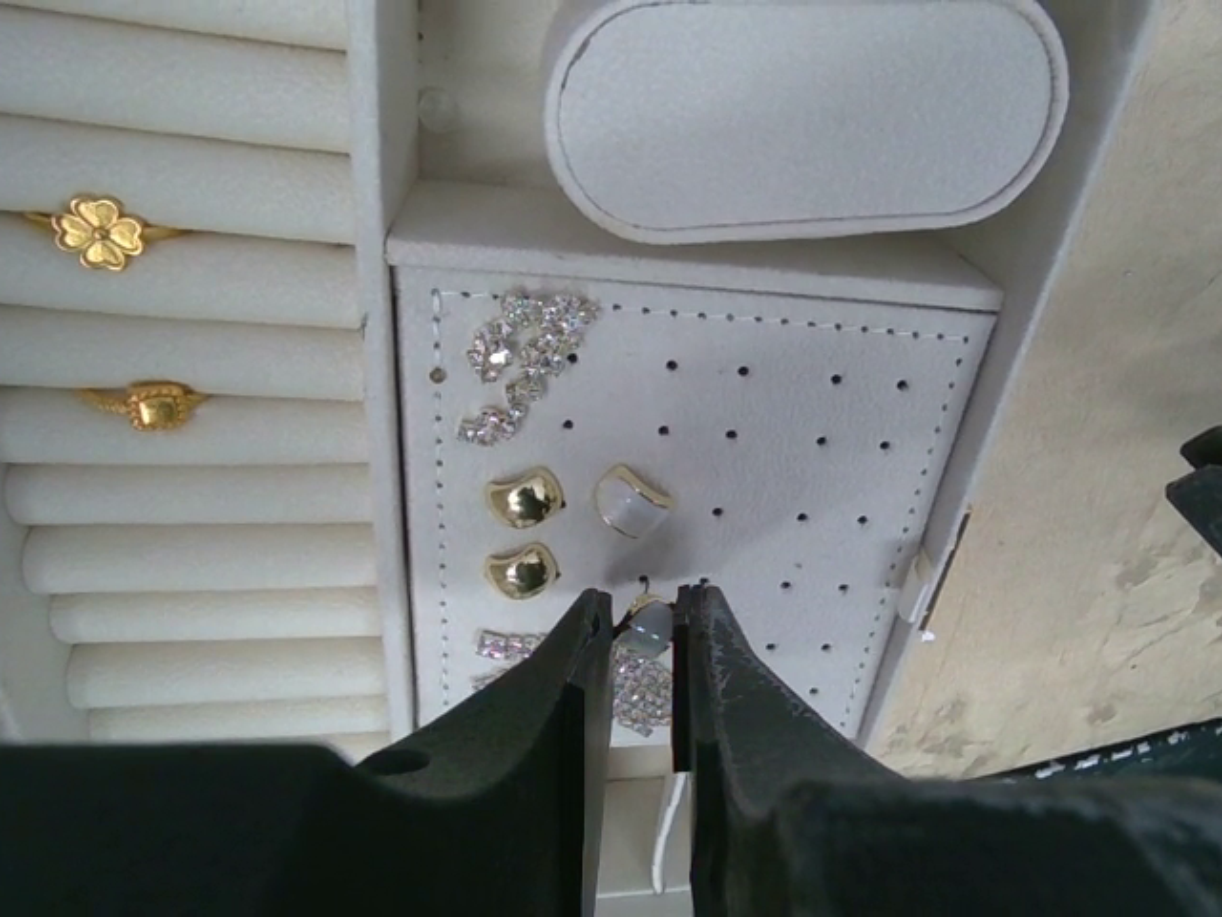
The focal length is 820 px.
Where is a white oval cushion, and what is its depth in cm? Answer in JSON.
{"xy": [764, 119], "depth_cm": 10.7}
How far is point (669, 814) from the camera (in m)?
0.203
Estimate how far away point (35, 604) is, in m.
0.143
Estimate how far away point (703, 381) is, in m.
0.137
